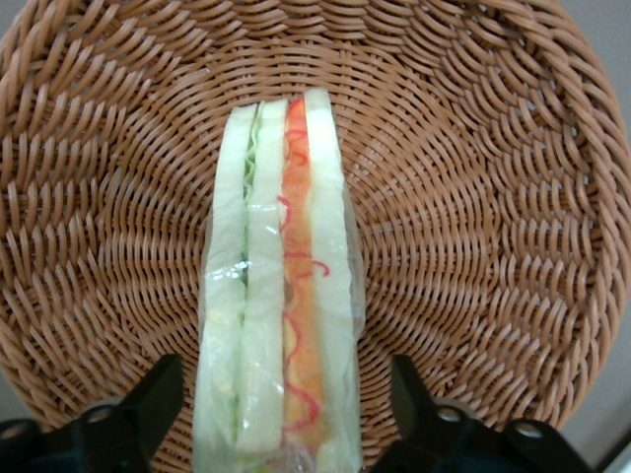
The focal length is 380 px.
the sandwich seen at <279, 285> distance (gripper tips) - 56 millimetres
